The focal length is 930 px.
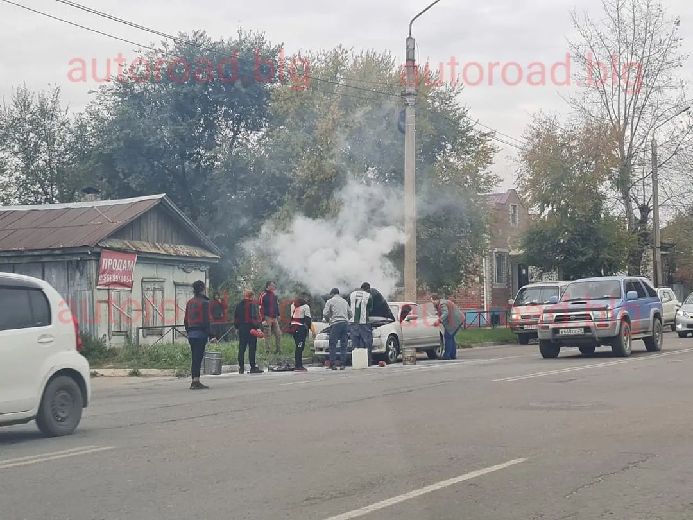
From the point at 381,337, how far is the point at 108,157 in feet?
85.4

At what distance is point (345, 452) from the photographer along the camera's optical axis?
27.9 feet

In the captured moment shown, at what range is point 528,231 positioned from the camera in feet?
128

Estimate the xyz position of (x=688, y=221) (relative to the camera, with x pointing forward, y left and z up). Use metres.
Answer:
(51.44, -18.87, 2.11)

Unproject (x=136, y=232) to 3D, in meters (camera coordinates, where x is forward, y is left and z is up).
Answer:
(27.64, 6.24, 0.81)

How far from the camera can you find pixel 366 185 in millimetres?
33094

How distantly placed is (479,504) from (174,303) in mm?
23460

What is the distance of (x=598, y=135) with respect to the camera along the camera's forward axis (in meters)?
39.3

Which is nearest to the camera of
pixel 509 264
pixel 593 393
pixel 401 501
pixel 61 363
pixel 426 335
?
pixel 401 501

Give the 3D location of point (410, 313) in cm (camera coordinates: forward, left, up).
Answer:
(2295, -157, -132)

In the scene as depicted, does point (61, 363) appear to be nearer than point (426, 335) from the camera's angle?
Yes

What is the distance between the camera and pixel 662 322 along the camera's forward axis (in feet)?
75.4

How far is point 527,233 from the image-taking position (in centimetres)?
3878

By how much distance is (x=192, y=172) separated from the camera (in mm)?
44281

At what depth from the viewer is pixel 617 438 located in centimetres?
908

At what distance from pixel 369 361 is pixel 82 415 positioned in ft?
34.0

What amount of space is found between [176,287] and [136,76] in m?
17.9

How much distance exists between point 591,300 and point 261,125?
87.7ft

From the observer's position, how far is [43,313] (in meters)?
10.0

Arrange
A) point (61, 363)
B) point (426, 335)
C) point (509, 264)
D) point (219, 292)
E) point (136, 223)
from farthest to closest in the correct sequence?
point (509, 264), point (219, 292), point (136, 223), point (426, 335), point (61, 363)

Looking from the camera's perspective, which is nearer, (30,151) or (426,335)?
(426,335)

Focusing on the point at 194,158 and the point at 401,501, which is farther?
the point at 194,158

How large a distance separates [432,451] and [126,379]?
42.1ft
